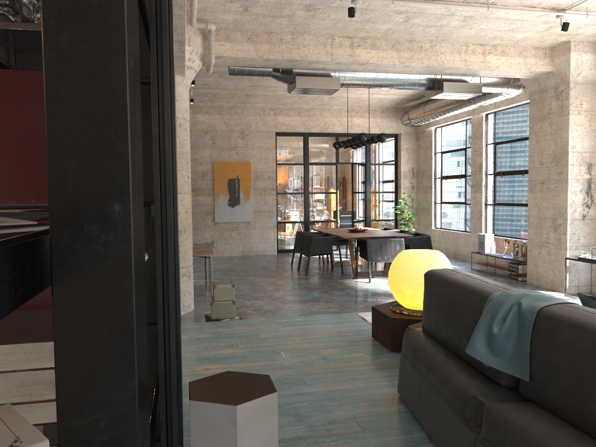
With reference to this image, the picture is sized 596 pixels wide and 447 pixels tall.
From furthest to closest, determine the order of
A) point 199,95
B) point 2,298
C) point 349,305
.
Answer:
point 199,95, point 349,305, point 2,298

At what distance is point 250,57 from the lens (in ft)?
22.2

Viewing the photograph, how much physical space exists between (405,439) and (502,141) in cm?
911

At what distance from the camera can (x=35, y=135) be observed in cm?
132

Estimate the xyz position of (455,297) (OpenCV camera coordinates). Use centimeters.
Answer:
(68, 32, 222)

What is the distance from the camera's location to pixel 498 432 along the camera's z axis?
163 cm

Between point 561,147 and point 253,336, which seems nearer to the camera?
point 253,336

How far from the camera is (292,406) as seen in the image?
2.60 metres

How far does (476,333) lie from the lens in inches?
74.6

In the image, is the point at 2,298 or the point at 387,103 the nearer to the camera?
the point at 2,298

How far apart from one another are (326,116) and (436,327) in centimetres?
1137

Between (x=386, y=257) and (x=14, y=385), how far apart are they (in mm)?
8023

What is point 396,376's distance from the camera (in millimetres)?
3007

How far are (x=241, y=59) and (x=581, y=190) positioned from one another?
5.31 meters

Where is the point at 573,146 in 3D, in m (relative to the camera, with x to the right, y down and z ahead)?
(4.06, -1.13, 7.62)

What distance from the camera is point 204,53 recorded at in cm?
662

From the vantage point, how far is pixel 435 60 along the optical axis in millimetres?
7309

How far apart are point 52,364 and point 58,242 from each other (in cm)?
112

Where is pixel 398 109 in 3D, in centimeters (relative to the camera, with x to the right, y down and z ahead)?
(266, -303, 1369)

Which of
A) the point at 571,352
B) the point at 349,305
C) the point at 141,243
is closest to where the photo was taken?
the point at 141,243

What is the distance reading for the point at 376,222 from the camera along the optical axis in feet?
45.8

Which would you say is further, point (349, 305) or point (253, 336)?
point (349, 305)

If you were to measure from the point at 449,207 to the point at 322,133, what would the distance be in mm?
3747
